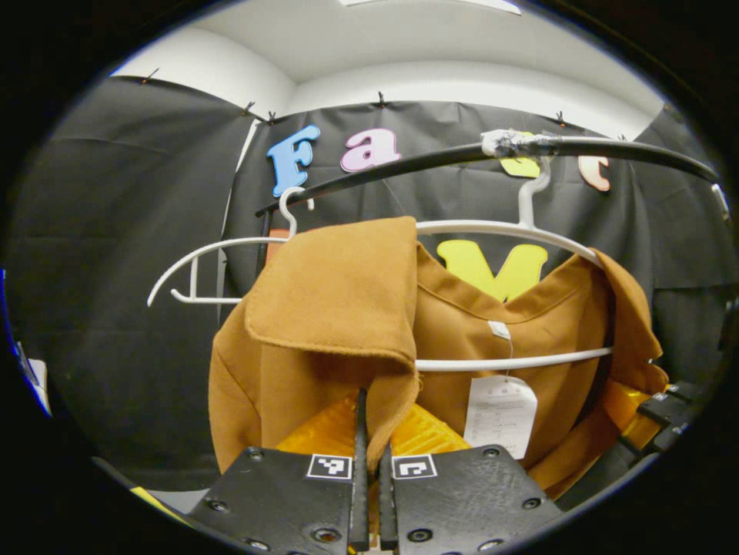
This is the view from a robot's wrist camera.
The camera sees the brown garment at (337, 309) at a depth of 7.8 cm.
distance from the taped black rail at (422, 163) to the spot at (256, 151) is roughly 100.2 cm
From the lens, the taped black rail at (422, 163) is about 17.6 cm away.
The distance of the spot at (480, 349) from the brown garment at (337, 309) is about 10.9 cm.
